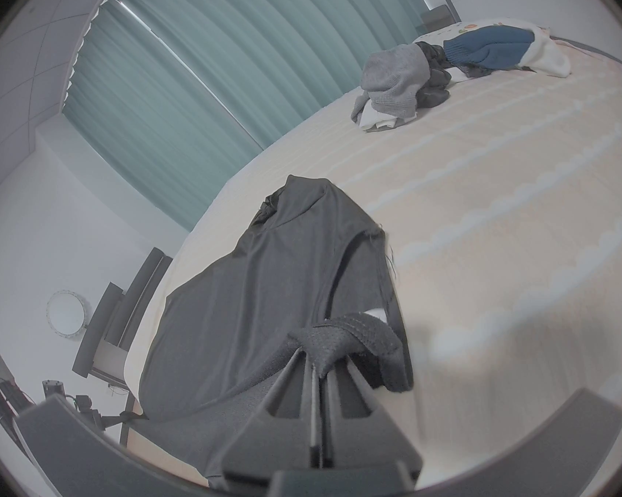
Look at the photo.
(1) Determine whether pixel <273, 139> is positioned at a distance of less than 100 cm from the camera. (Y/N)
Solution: N
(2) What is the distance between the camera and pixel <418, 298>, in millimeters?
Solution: About 124 mm from the camera.
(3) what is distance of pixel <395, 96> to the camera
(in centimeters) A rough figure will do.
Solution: 25 cm or so.
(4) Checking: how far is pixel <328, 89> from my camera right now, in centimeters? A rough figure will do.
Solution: Close to 110 cm.
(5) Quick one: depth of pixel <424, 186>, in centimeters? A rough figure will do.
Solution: Estimated at 18 cm.
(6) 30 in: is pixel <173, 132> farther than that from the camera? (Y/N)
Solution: Y
